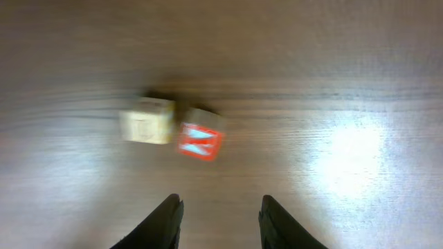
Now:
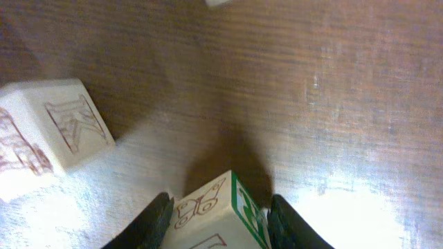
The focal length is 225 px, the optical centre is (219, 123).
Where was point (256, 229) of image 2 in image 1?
moved
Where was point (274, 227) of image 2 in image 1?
on the gripper
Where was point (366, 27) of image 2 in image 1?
out of view
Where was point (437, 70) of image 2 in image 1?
out of view
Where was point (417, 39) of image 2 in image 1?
out of view
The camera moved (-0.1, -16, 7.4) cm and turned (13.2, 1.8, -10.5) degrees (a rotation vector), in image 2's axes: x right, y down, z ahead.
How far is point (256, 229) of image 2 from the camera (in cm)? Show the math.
In image 1: it moved, so can't triangulate
Depth ≈ 7.9 cm
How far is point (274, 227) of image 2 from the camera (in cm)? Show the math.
In image 1: it moves with the camera, so can't triangulate
Depth ≈ 8.5 cm
